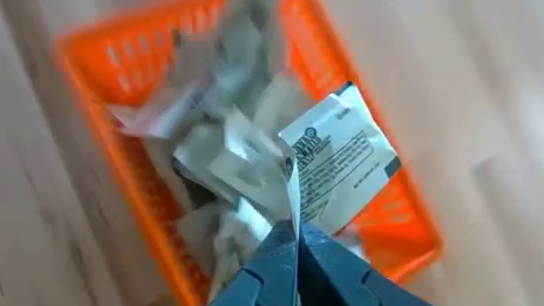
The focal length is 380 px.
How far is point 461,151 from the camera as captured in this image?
0.849 ft

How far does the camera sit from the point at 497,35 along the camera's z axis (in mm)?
287

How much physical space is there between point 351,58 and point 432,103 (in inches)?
2.53

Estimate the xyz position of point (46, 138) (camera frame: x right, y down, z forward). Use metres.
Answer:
(-0.115, -0.007, 0.191)

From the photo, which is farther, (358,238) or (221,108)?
(358,238)

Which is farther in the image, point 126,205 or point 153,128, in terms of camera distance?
point 126,205

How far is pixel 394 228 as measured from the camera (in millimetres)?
191

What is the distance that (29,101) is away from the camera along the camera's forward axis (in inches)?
7.56

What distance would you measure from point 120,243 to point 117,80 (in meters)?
0.08

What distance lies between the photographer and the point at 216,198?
0.16 m

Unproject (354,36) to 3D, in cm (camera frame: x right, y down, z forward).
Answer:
(5.4, -7.5, 25.3)

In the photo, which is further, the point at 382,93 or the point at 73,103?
the point at 382,93

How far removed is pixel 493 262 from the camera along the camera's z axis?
0.818 feet

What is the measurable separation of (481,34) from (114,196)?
10.75 inches

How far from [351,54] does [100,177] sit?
0.553ft

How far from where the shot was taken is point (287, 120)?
7.05 inches

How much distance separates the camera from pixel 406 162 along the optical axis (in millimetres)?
245
